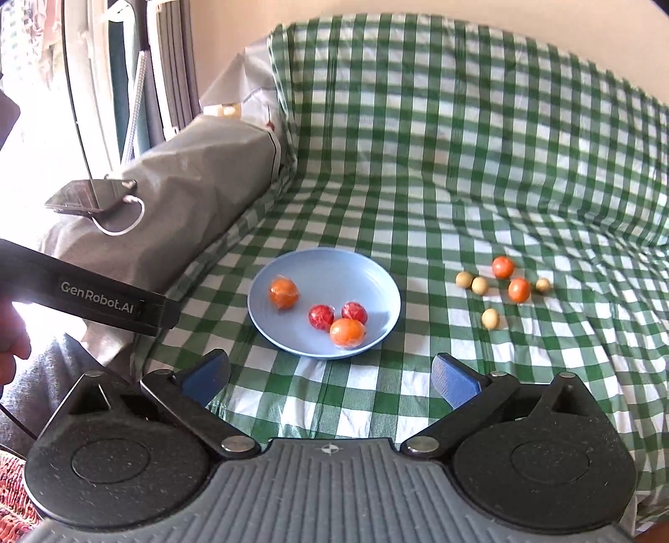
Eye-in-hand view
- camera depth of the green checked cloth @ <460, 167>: 0.647 m
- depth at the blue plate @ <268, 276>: 0.432 m
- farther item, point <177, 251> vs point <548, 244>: Point <548, 244>
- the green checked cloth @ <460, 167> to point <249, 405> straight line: 0.646 m
